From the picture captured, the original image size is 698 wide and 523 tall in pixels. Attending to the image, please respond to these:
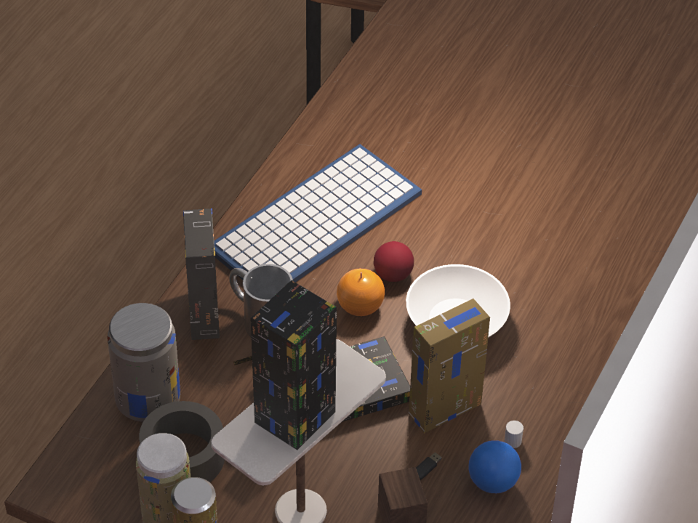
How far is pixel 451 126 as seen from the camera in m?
2.92

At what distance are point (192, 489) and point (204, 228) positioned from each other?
15.54 inches

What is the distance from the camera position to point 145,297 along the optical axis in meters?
3.69

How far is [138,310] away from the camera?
2.47m

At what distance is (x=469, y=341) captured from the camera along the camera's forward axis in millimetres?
2443

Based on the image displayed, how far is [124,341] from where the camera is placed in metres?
2.44

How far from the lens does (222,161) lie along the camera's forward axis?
3941mm

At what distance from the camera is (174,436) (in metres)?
2.34

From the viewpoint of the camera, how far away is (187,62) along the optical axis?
413.9cm

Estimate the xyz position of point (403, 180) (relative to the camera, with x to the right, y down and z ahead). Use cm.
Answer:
(8.0, -11.8, 282.4)

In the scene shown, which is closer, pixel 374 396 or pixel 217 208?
pixel 374 396

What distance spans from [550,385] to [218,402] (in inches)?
17.42

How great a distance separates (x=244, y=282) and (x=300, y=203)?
23.7 centimetres

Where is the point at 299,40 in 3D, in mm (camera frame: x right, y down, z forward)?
(-106, -479, 4193)

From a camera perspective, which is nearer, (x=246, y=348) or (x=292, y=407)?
(x=292, y=407)

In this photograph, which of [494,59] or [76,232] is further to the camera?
[76,232]

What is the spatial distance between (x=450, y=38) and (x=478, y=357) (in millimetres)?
746
